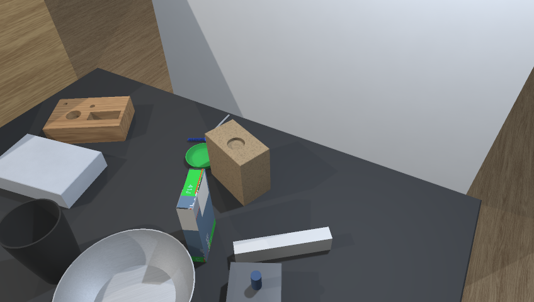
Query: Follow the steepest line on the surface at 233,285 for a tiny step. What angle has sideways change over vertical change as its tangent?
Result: 90°.
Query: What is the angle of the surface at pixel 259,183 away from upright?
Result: 0°.
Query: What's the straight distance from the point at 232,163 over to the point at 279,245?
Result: 0.110 m.
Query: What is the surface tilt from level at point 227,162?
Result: 90°.
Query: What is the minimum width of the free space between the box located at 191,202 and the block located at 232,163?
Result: 0.043 m.
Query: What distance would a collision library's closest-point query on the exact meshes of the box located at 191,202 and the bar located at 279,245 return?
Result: 0.030 m.
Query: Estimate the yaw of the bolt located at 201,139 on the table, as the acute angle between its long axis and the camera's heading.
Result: 89°.
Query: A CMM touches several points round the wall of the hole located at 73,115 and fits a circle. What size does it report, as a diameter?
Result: 0.023 m.
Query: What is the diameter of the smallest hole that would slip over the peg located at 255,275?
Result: 0.010 m.
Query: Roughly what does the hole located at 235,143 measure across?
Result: 0.022 m.
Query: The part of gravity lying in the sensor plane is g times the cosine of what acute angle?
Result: 44°.
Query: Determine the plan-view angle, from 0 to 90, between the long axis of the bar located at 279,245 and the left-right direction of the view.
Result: 10°.
